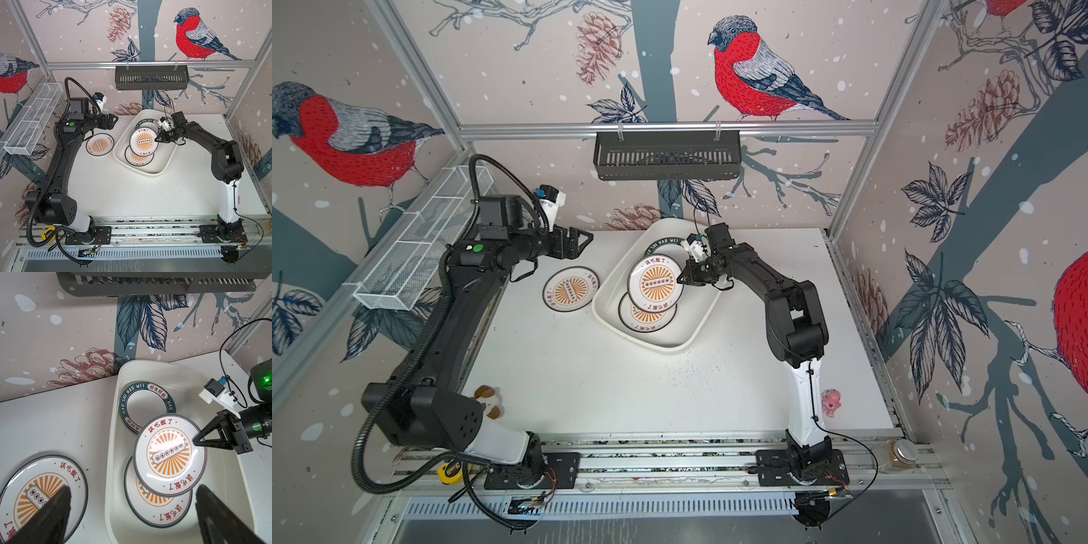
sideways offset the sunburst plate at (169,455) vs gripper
Roughly 9.1 centimetres right.
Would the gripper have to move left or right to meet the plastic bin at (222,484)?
I'd say right.
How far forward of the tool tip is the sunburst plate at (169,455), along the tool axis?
21.6 centimetres more.
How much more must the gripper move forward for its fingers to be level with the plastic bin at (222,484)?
Something like 21.1 centimetres.
